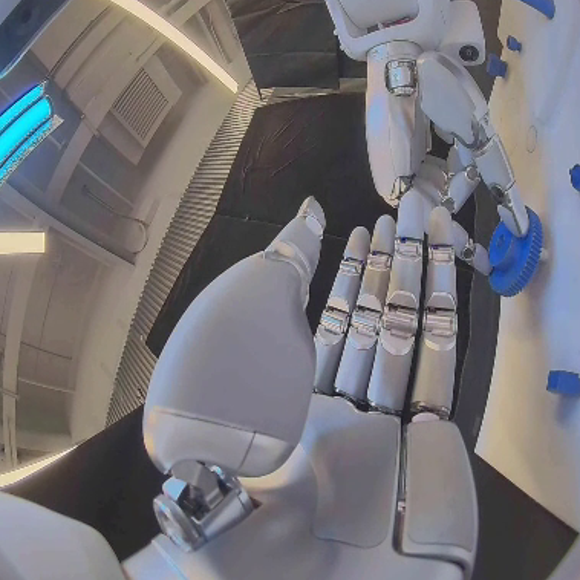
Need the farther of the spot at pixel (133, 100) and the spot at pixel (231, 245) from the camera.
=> The spot at pixel (133, 100)
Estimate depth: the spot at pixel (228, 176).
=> 112.9 cm
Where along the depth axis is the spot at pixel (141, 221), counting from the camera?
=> 141.8 cm
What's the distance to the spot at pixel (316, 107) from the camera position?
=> 99.8 cm
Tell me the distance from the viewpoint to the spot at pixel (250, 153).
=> 110.6 cm
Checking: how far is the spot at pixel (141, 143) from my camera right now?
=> 142.7 cm
